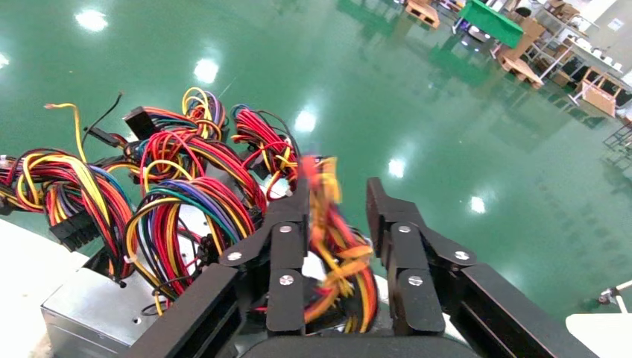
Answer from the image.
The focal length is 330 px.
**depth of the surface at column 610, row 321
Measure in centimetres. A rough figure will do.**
66 cm.

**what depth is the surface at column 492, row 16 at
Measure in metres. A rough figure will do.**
3.10 m.

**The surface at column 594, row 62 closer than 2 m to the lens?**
No.

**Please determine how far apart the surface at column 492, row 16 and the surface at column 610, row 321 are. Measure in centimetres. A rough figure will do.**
326 cm.

